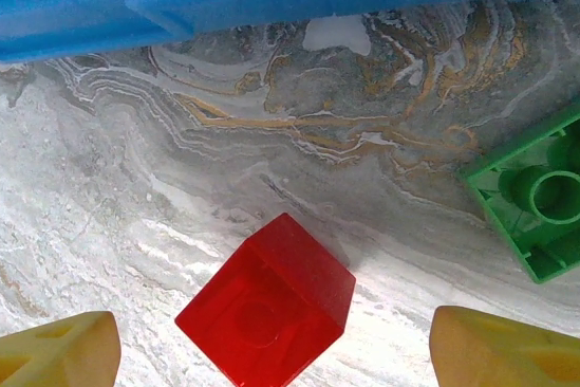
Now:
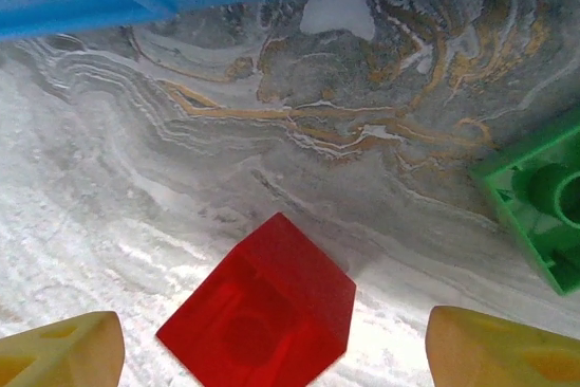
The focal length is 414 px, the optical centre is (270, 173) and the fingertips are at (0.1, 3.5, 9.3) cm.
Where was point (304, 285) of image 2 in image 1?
[308, 277]
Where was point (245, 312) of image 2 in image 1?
[255, 300]
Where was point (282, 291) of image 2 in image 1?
[287, 281]
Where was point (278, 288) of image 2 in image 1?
[283, 278]
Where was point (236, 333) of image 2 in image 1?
[247, 319]
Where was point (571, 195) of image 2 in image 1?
[549, 194]
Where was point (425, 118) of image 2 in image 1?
[417, 126]
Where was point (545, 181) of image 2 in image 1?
[526, 181]
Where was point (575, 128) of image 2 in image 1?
[547, 133]
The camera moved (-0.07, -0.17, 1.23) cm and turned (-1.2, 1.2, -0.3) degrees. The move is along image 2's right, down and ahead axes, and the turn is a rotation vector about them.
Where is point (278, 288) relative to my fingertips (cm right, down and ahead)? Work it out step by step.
Match in image 1: (283, 278)
Lens distortion: small
With the camera's turn undone = (283, 278) rotated by (1.2, -1.2, 0.3) degrees = (274, 269)
Disparity in y = 269 − 288 = -19 px
Pixels from centre = 269 − 173 = 96 px
Depth = (focal length × move down − pixels from centre × move ahead) ÷ disparity = (414 × (-0.17) − 96 × 1.23) ÷ (-19) = (-70.38 − 118.08) ÷ (-19) = -188.46 ÷ (-19) = 9.9 cm
Right of the camera = (x − centre x) × depth ÷ focal length = (278 − 270) × 9.9 ÷ 414 = 0.2 cm
Down from the camera = (y − centre y) × depth ÷ focal length = (288 − 173) × 9.9 ÷ 414 = 2.8 cm
Offset = (right, down, depth) − fingertips = (0.2, 2.8, 9.9) − (0.1, 3.5, 9.3) = (0.1, -0.7, 0.6) cm
Would the fingertips close on that exact spot? maybe
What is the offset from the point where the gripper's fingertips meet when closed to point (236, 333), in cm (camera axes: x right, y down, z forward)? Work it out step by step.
Match in image 1: (247, 319)
Lens distortion: small
With the camera's turn undone = (247, 319) rotated by (1.2, -1.2, 0.3) degrees = (238, 309)
Disparity in y = 309 − 333 = -24 px
Pixels from centre = 309 − 173 = 136 px
Depth = (focal length × move down − pixels from centre × move ahead) ÷ disparity = (414 × (-0.17) − 136 × 1.23) ÷ (-24) = (-70.38 − 167.28) ÷ (-24) = -237.66 ÷ (-24) = 9.9 cm
Right of the camera = (x − centre x) × depth ÷ focal length = (236 − 270) × 9.9 ÷ 414 = -0.8 cm
Down from the camera = (y − centre y) × depth ÷ focal length = (333 − 173) × 9.9 ÷ 414 = 3.8 cm
Offset = (right, down, depth) − fingertips = (-0.8, 3.8, 9.9) − (0.1, 3.5, 9.3) = (-0.9, 0.3, 0.6) cm
Would the fingertips close on that exact spot? yes
